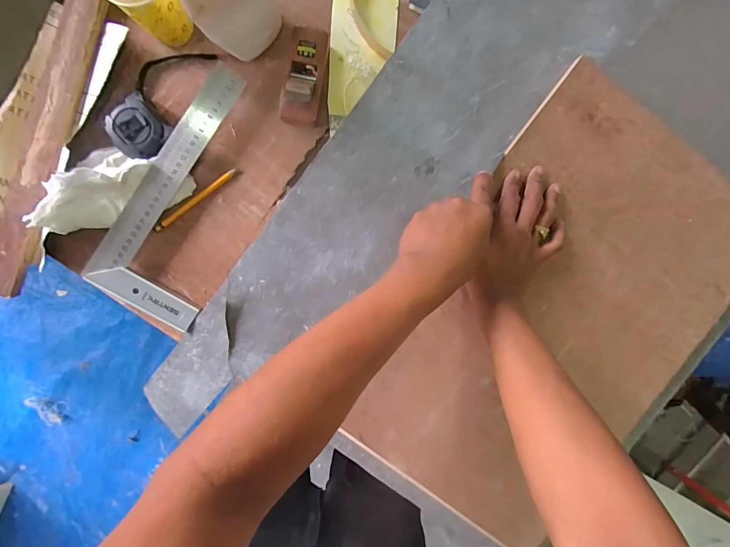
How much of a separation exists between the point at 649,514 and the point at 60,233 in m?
0.614

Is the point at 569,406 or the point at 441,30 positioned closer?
the point at 569,406

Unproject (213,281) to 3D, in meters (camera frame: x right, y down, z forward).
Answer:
(-0.198, 0.011, 0.482)

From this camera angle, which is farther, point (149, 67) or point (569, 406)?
point (149, 67)

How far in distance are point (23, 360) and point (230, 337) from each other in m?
1.184

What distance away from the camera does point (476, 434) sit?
48.3cm

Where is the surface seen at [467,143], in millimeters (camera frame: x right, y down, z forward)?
(133, -169, 479)

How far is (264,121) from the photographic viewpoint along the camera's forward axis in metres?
0.473

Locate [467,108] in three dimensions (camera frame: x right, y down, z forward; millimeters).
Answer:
(131, -212, 473)

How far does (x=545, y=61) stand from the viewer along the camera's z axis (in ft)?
1.546

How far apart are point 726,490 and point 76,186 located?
197.8 cm

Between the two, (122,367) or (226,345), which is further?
(122,367)

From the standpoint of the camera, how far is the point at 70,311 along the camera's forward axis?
122.3cm

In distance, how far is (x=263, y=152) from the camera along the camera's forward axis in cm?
47.0

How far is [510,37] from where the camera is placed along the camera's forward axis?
1.517ft

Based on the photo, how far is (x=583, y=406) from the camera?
0.315 m

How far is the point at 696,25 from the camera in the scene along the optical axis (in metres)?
0.487

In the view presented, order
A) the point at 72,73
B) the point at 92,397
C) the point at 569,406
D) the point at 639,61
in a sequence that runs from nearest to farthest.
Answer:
the point at 569,406
the point at 72,73
the point at 639,61
the point at 92,397

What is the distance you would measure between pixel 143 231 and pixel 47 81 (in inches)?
8.03

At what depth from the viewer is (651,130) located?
47.7 centimetres

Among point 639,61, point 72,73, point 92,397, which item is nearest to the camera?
point 72,73

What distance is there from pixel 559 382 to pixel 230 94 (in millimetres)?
469

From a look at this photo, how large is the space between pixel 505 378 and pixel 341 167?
0.306m
